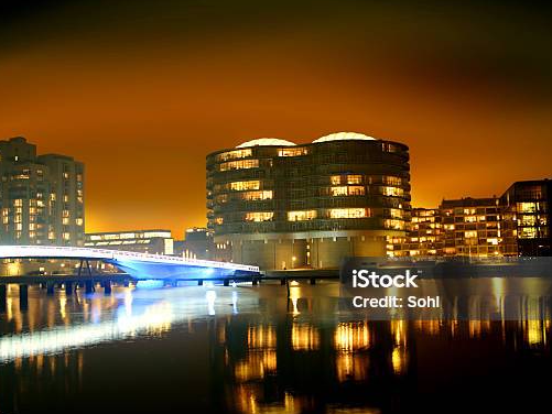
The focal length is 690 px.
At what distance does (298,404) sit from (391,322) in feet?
82.3

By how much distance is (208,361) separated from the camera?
3075 centimetres

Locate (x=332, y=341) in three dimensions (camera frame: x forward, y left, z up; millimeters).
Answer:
(36052, -2961, -7112)

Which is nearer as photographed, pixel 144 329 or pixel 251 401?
pixel 251 401

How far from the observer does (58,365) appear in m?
30.5

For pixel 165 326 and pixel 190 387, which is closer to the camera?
pixel 190 387

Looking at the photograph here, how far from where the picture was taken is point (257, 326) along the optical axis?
147ft

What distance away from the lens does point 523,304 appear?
58687 millimetres

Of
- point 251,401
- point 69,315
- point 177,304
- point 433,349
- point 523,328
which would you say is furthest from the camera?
point 177,304

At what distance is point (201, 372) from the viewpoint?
28000 millimetres

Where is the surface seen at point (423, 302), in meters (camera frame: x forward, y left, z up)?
(67.05, -14.47, -9.34)

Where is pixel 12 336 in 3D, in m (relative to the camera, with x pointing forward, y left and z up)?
(44.00, 16.90, -8.31)

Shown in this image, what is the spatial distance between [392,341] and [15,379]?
1844 centimetres

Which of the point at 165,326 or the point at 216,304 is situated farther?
the point at 216,304

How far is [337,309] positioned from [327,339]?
759 inches

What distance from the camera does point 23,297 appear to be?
73.3m

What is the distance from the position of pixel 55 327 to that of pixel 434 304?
112 ft

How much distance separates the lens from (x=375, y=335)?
126 feet

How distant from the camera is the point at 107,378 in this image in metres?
26.8

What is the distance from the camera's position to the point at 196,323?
48.4 m

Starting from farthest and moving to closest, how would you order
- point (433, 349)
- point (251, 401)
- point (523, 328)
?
1. point (523, 328)
2. point (433, 349)
3. point (251, 401)

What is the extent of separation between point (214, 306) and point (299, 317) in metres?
16.4

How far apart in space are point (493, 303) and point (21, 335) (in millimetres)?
39158
